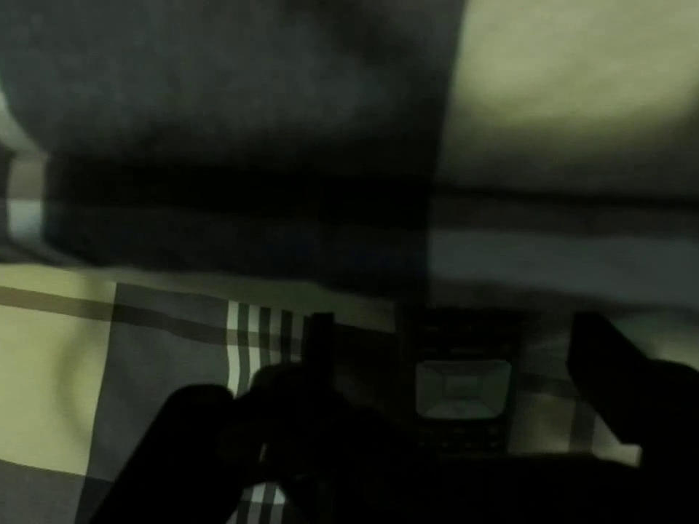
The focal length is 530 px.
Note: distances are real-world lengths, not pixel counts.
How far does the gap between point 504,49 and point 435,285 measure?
3.6 cm

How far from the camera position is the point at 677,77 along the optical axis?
6.6 centimetres

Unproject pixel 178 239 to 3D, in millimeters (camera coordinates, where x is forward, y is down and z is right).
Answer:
(85, -4, -27)

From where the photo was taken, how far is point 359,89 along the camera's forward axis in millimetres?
71

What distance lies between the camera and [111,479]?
0.260 meters

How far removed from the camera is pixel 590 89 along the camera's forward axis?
68 mm

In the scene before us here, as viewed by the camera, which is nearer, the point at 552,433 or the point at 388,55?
the point at 388,55

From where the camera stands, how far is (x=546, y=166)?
7.6 centimetres

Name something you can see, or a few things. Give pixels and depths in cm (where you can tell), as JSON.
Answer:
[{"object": "bedcover", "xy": [20, 364], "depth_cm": 26.7}, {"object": "pillow", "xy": [325, 87], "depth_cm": 7.1}, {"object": "remote control", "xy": [463, 390]}]

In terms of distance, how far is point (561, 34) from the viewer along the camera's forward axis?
65mm

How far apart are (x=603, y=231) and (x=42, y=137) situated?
0.086 m

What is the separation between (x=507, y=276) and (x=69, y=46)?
2.75 inches

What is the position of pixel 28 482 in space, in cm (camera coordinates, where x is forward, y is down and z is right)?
(26.5, 10.9, -15.8)

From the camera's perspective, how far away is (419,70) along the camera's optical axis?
0.225ft

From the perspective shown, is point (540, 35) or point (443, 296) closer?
point (540, 35)

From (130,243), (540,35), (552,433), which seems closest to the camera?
(540,35)

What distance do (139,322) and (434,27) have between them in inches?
9.27

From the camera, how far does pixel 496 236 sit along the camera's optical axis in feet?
0.265
